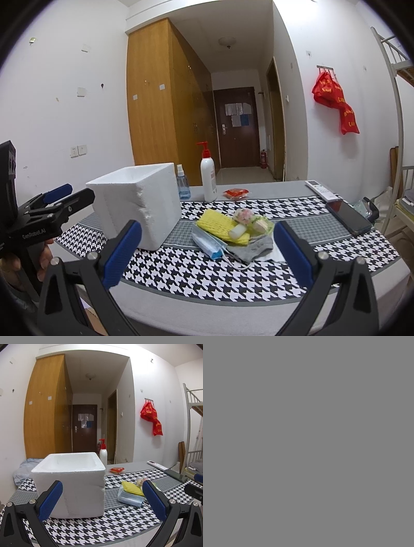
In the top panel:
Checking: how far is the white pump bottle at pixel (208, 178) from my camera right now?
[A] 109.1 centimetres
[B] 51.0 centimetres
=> [B]
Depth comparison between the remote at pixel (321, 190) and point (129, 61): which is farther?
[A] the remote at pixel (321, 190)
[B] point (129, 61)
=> [B]
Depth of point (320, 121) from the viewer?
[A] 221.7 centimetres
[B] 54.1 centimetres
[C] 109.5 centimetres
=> [C]
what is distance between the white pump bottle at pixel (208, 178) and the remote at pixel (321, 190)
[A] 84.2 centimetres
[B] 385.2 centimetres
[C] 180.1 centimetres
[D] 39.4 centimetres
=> [D]
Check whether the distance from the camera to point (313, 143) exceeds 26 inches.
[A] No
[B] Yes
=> [B]
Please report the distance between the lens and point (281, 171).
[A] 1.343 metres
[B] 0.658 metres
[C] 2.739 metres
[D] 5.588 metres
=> [C]
